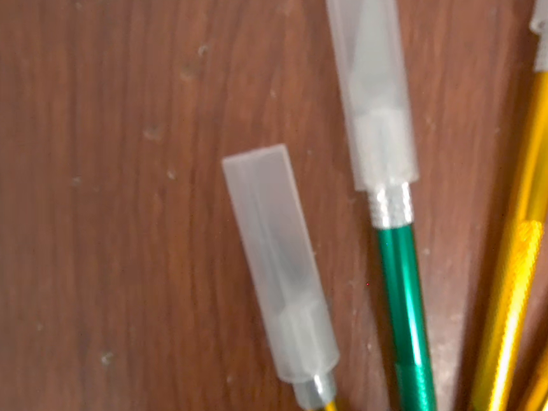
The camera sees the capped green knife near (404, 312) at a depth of 3.2 inches.
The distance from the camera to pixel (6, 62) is 3.4 inches.
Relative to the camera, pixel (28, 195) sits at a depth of 3.5 inches.
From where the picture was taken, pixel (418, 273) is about 3.2 inches away.
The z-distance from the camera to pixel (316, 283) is 3.3 inches.
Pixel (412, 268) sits 3.1 inches from the camera.
